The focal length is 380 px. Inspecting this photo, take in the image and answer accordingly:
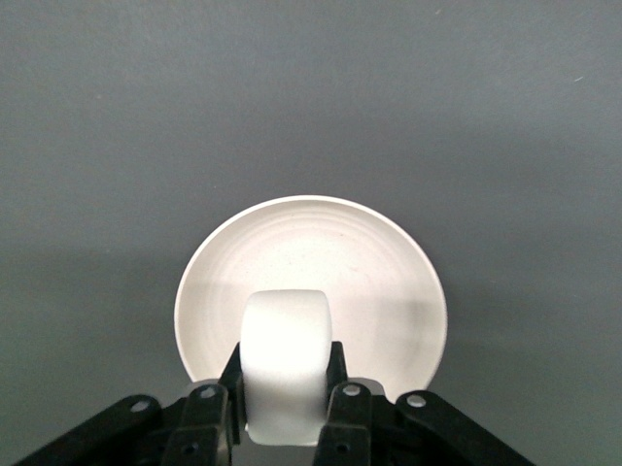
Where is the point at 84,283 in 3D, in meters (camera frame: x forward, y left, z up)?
(0.303, 0.187, -0.038)

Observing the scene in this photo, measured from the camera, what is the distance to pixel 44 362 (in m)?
0.320

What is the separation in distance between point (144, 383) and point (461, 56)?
0.359 m

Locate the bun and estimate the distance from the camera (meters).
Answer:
(286, 364), 0.133 meters

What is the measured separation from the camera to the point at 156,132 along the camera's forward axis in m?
0.276

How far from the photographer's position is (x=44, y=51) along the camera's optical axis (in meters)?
0.265

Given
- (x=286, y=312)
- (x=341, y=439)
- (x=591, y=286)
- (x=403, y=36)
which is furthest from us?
(x=591, y=286)

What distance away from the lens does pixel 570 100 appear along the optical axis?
263mm

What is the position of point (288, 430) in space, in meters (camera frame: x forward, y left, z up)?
(0.139, 0.010, -0.072)

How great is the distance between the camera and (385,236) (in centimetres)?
27.1

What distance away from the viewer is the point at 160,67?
266mm

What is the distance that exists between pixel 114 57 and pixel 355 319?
0.861 ft

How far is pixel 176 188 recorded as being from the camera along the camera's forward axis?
28.5 cm

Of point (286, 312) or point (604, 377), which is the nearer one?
point (286, 312)

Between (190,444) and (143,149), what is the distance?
0.242 m

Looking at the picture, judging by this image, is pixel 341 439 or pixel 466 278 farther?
pixel 466 278

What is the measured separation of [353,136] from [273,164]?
62 millimetres

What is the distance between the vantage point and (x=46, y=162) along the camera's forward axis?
0.283 meters
